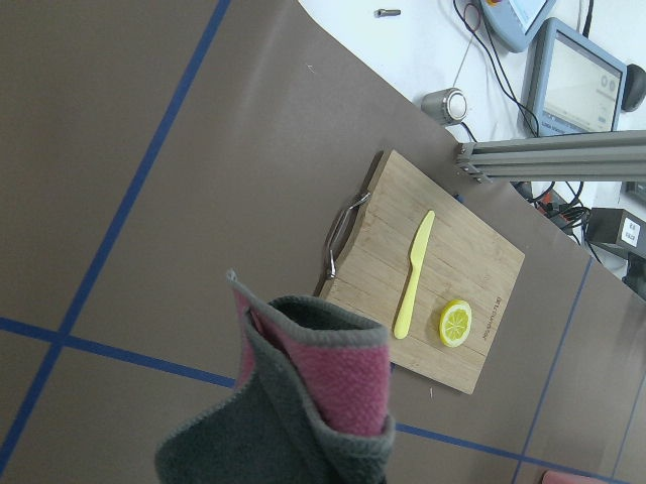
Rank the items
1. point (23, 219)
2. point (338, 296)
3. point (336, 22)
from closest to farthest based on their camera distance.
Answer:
1. point (23, 219)
2. point (338, 296)
3. point (336, 22)

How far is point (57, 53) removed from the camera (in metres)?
0.389

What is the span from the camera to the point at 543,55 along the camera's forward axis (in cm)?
87.2

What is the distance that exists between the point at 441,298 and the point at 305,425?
552 millimetres

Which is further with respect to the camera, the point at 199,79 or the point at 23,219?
the point at 199,79

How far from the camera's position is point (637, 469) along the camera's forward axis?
113.1 cm

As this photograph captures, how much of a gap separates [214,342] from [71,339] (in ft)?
0.444

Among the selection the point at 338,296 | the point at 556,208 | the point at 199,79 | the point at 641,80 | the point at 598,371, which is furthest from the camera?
the point at 641,80

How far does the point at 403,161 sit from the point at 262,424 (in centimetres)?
48.0

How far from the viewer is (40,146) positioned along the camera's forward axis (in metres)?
0.390

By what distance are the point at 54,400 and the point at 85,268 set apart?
0.121 m

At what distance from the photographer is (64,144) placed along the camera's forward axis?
399 mm

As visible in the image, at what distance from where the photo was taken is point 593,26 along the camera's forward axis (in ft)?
3.231

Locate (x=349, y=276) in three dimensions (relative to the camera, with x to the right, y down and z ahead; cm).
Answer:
(3.1, 3.8, 56.2)

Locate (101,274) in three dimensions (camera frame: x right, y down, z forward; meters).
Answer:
(-0.202, 0.027, 0.427)

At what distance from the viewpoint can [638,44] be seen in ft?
3.608

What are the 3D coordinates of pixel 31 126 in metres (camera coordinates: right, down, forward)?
(-0.240, -0.098, 0.385)

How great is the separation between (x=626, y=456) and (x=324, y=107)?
1.107 meters

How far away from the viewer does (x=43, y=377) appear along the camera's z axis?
1.348 feet

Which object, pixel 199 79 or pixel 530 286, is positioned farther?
pixel 530 286

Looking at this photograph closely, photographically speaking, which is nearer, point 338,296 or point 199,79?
point 199,79

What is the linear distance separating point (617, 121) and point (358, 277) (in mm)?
819

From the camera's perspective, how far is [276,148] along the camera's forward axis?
508 millimetres
